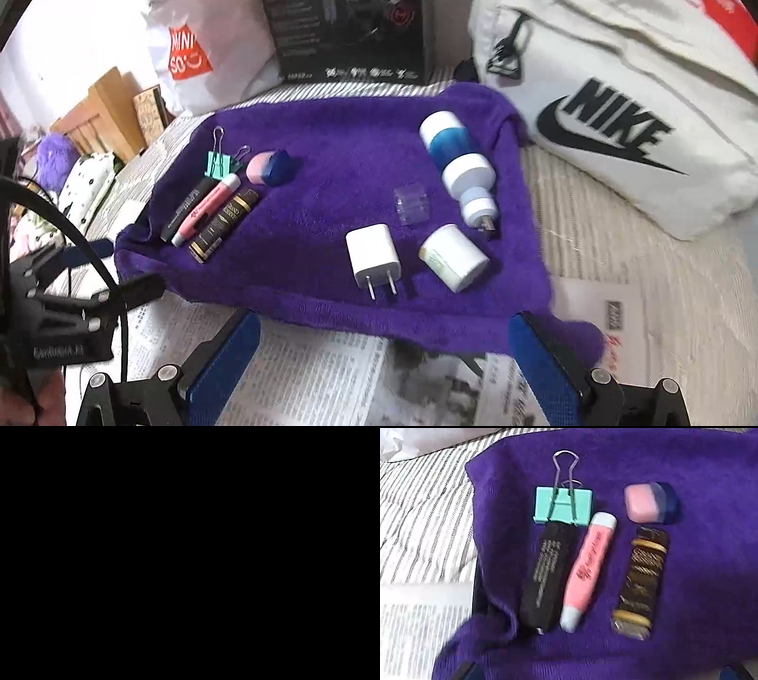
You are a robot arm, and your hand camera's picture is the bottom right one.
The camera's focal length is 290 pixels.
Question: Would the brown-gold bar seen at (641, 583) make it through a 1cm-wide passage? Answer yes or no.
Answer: no

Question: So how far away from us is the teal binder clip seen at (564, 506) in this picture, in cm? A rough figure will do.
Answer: approx. 21cm

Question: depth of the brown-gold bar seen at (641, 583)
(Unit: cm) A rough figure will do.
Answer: approx. 18cm

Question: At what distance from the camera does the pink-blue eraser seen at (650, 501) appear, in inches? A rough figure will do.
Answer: approx. 8in

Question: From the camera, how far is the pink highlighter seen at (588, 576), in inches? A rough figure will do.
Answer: approx. 7in

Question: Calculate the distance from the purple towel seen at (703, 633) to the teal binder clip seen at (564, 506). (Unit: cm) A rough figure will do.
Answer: approx. 13cm

